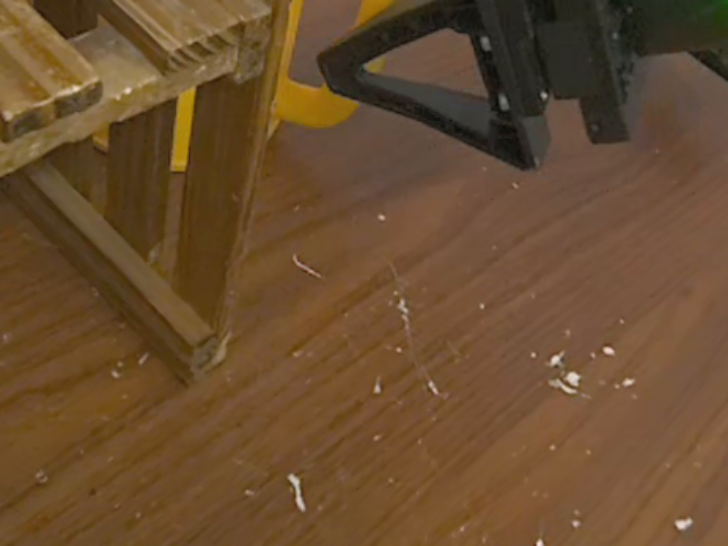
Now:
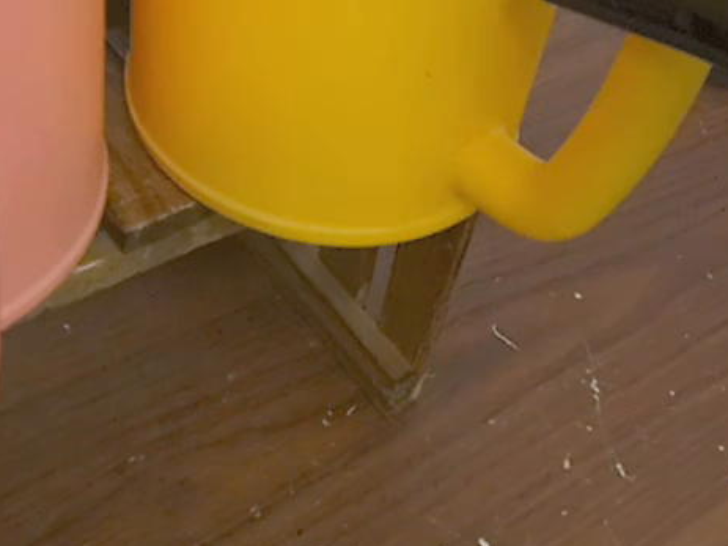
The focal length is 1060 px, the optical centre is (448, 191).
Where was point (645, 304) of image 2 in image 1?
[453, 220]
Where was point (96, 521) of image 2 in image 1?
out of view
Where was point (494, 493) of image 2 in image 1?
[304, 426]
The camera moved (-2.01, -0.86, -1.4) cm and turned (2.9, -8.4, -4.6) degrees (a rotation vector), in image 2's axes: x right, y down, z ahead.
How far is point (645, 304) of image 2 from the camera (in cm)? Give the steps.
In image 1: (453, 220)
Lens distortion: small, but non-square pixels can throw off triangulation
Depth by eye ≈ 47.8 cm
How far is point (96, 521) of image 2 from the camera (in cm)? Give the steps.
In image 1: out of view, so can't triangulate
Depth by eye ≈ 35.3 cm
